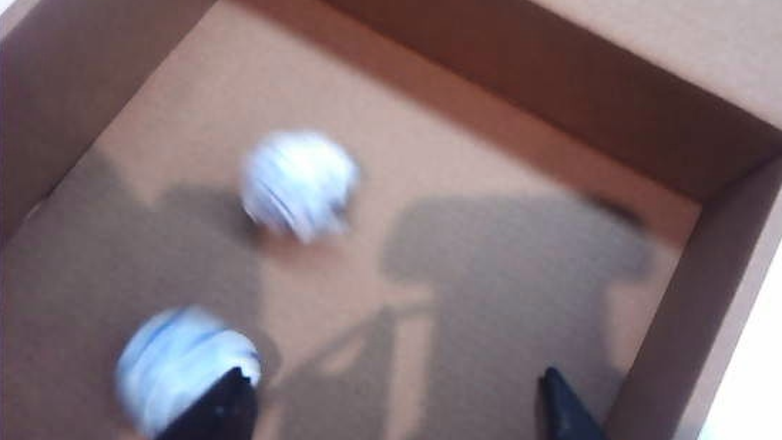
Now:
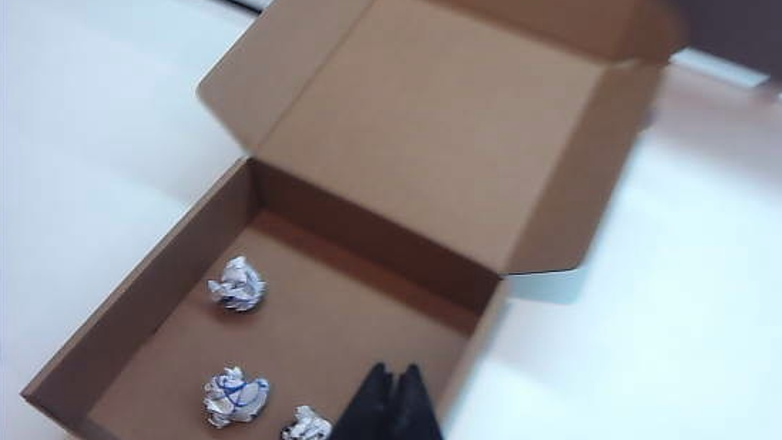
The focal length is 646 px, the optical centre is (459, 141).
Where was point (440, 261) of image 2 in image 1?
[630, 95]
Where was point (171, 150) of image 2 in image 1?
out of view
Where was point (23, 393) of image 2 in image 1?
out of view
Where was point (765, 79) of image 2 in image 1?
out of view
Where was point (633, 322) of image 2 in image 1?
out of view
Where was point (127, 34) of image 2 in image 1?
out of view
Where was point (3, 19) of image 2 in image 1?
out of view
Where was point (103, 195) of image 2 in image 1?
out of view
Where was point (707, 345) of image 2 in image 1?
out of view
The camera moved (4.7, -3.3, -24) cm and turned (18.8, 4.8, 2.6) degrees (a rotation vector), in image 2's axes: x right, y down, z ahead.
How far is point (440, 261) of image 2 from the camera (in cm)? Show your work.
Same point in image 1: (630, 95)
Lens distortion: small
Without the rotation = (630, 95) rotated by (-18.8, -4.8, -2.6) degrees = (579, 303)
Shift in x = 579 - 440 = 139 px
Pixels from centre = 579 - 459 = 120 px
Depth = (focal length · move right - pixels from centre · move ahead) / shift = (646 · 4.7 - 120 · (-24)) / 139 = (3036.2 - (-2880)) / 139 = 5916.2 / 139 = 42.6 cm
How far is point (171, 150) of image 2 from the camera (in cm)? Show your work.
Same point in image 1: out of view, so can't triangulate
Estimated depth ≈ 52.0 cm
